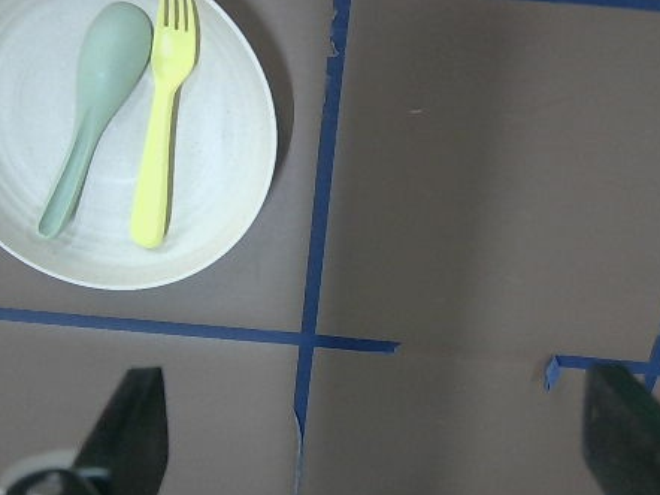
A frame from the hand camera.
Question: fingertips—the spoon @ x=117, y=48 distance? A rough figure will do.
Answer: 30 centimeters

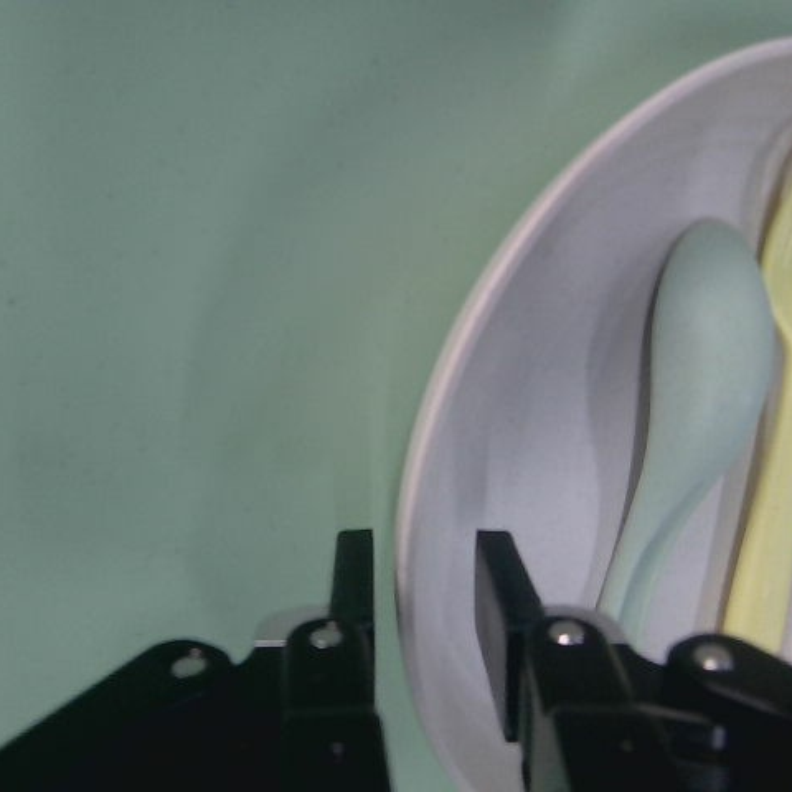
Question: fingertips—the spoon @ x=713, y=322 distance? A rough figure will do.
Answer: 9 centimeters

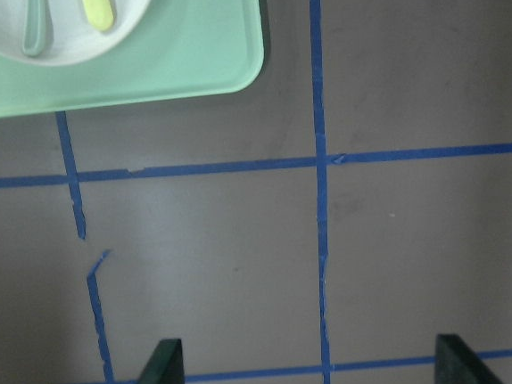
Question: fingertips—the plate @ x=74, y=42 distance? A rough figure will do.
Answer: 34 centimeters

